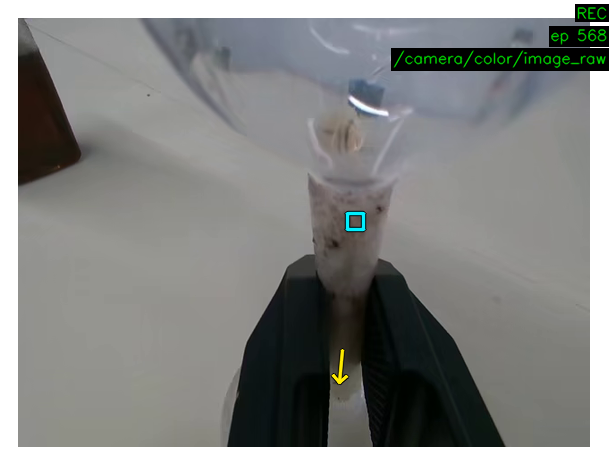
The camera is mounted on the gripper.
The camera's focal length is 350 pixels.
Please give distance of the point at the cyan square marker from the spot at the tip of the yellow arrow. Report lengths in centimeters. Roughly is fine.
4 centimeters

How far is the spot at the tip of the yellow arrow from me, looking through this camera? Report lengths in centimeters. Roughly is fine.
8 centimeters

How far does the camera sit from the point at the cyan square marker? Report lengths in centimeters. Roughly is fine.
7 centimeters

